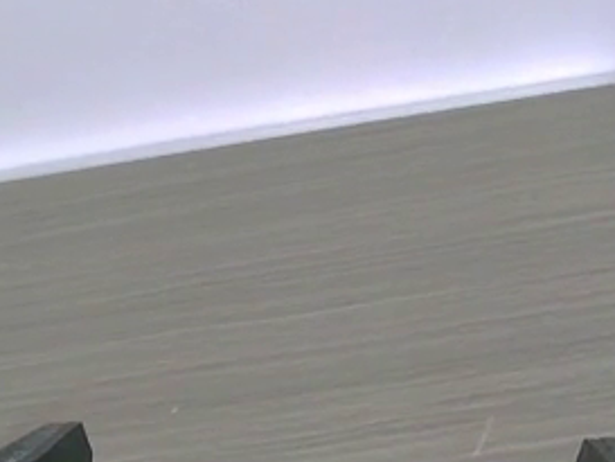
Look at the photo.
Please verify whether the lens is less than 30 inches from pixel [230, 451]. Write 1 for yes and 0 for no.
1
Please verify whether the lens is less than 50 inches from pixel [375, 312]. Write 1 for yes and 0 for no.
1
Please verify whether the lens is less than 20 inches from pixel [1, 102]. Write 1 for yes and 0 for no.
0
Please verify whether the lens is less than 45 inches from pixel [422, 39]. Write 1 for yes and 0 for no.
1
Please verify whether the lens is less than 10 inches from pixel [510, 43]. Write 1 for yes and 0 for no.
0
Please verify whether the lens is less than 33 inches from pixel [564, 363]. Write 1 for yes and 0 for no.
1
